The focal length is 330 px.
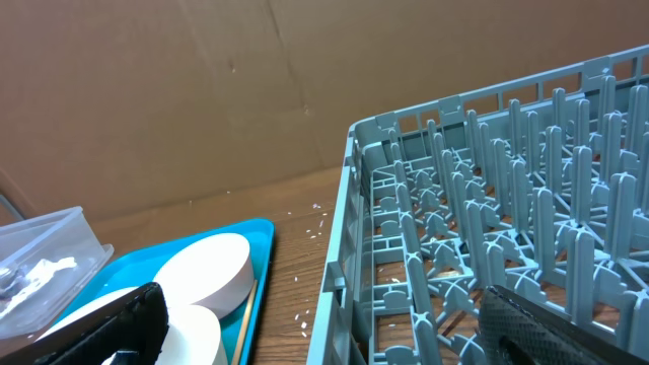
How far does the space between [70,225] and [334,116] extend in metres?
0.473

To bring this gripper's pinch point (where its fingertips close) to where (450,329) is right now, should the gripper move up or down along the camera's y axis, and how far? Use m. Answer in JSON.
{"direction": "down", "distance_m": 0.089}

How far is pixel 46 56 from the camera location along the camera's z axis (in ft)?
1.995

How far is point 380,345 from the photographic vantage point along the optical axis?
28.2 cm

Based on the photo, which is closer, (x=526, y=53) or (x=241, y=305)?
(x=241, y=305)

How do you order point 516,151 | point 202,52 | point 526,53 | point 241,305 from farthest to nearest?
point 202,52, point 526,53, point 516,151, point 241,305

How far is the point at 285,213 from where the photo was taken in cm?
54.4

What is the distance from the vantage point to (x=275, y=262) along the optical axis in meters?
0.437

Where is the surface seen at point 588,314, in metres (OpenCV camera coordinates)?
(0.178, 0.089, 0.217)

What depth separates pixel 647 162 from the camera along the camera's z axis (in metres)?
0.286

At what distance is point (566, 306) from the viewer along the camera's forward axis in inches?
8.88

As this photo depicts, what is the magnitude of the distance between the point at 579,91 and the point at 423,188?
9.29 inches

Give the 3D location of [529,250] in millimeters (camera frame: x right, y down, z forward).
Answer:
(198, 66, 310)

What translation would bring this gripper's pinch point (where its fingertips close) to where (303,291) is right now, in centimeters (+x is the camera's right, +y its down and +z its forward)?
(-2.0, 9.0, 27.7)

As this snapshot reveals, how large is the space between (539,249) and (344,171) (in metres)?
0.192

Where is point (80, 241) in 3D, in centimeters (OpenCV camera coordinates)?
(-40.7, 10.2, 55.0)

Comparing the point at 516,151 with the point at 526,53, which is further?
the point at 526,53

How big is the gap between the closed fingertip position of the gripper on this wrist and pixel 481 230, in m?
0.219

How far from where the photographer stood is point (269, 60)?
0.559m

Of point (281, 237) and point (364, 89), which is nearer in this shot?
point (281, 237)

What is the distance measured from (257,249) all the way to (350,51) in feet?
1.137

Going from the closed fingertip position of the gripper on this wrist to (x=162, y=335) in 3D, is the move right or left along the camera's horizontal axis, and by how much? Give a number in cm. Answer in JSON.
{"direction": "left", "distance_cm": 4.5}

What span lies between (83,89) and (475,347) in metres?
0.758

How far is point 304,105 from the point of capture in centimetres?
59.1

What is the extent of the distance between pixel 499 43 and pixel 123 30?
62.3 centimetres

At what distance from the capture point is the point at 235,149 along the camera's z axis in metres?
0.652

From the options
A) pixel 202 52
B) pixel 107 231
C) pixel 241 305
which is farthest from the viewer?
pixel 107 231
